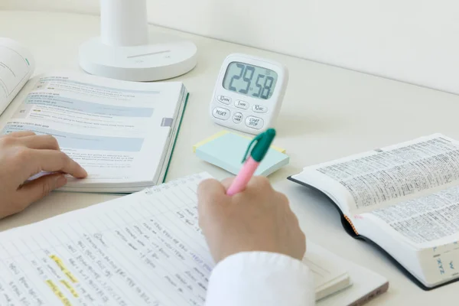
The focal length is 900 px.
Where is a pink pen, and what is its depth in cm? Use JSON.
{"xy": [252, 161], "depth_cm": 69.0}
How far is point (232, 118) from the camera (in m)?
0.980
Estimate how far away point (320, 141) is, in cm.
95.7
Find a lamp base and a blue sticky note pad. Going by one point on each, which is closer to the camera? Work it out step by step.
Lamp base: pixel (139, 58), depth: about 111.7 cm
Blue sticky note pad: pixel (235, 152), depth: about 89.2 cm
Comparison: 89.2 < 111.7
Answer: blue sticky note pad
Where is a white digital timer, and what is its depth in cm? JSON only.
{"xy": [249, 93], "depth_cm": 98.0}
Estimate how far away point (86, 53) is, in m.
1.125
